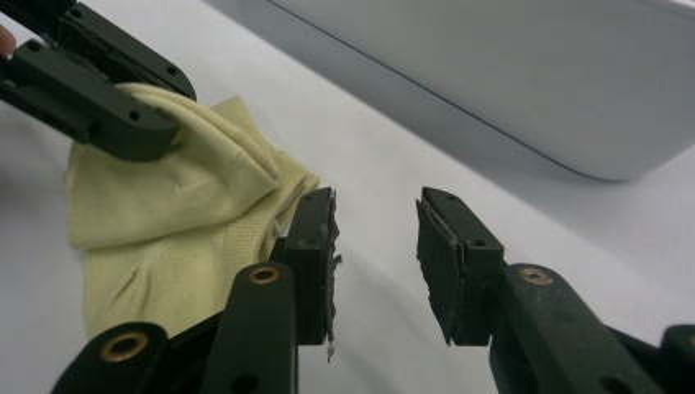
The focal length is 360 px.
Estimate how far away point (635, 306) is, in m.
0.131
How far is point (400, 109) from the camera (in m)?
0.185
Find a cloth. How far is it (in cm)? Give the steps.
Pixel: (177, 219)
Opposite edges: (83, 312), (244, 107)
Apparent size = √((244 − 83)² + (312 − 107)²) = 261 px
Physical size ≈ 10.0 cm
Distance from the camera = focal length × physical size / apparent size = 360 × 10.0 / 261 = 13.8 cm
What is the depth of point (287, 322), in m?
0.050
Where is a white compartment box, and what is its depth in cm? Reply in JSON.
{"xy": [571, 69], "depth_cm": 12.7}
